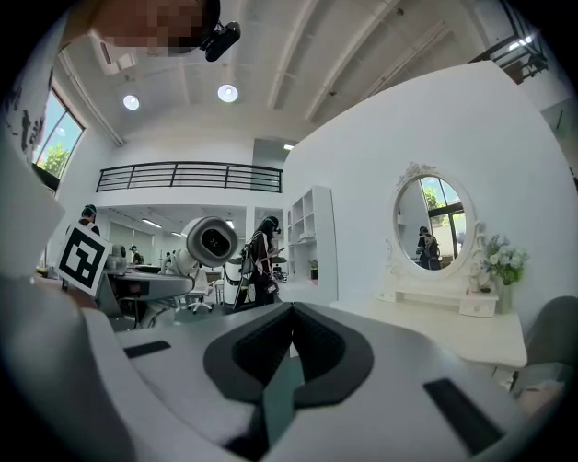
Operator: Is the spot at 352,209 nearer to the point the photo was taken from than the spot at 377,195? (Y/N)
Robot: N
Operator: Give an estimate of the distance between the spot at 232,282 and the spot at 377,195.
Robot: Roughly 7.9 ft
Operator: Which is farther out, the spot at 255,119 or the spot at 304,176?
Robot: The spot at 255,119
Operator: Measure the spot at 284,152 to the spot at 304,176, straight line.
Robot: Roughly 9.7 ft
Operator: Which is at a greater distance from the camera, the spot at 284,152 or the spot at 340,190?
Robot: The spot at 284,152
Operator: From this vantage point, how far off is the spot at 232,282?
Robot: Roughly 7.3 ft
